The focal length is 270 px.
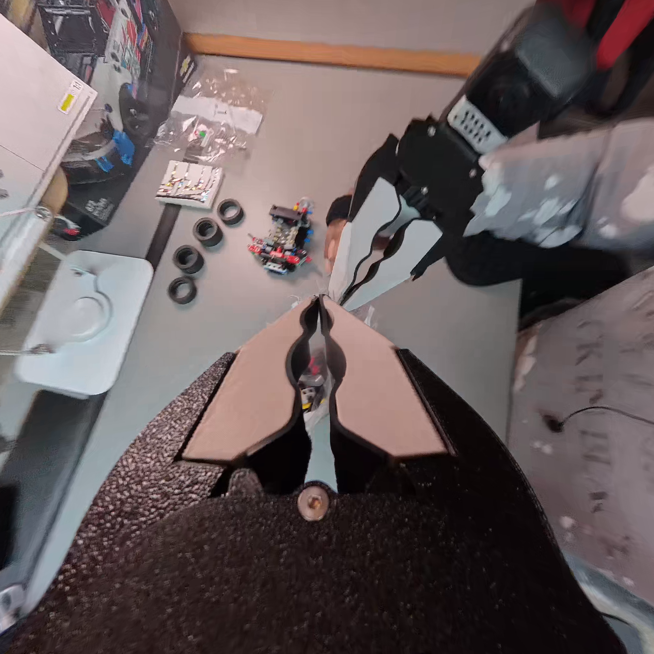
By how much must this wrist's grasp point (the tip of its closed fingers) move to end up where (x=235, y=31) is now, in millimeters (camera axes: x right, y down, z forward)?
(-174, -549, 370)

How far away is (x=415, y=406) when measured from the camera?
0.08 metres

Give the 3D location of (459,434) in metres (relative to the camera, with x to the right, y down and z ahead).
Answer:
(0.033, 0.027, 0.069)

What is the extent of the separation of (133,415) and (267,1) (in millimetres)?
795

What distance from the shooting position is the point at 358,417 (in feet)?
0.24

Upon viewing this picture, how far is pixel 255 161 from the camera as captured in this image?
0.50 m

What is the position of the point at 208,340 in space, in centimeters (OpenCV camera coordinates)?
(-18.5, 2.1, 43.1)

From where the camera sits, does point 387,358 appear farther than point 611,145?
No

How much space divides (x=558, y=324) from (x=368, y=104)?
0.49 meters

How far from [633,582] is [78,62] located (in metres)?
0.84

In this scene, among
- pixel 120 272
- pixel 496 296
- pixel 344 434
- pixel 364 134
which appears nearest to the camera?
pixel 344 434

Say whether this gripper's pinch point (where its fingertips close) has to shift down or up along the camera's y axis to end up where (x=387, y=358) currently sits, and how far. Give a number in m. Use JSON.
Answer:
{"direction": "down", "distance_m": 0.025}

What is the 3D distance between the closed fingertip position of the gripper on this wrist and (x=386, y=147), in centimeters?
13.0

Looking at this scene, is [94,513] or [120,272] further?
[120,272]

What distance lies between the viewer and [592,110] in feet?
2.60

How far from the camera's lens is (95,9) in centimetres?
37.5

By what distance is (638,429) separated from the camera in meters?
0.24

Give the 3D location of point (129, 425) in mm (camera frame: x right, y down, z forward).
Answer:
(-293, 146, 406)

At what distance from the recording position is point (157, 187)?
0.50 m

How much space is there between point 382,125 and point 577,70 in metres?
0.45

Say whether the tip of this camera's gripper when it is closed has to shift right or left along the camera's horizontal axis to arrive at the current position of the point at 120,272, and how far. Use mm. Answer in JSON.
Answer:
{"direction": "left", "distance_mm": 349}

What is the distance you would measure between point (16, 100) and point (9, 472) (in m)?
0.48

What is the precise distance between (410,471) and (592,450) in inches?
13.32

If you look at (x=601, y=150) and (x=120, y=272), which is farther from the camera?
(x=120, y=272)

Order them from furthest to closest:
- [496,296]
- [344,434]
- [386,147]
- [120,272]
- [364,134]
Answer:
[364,134] > [120,272] > [496,296] > [386,147] > [344,434]

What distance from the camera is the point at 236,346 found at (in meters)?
0.43

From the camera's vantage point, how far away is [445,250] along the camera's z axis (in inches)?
8.22
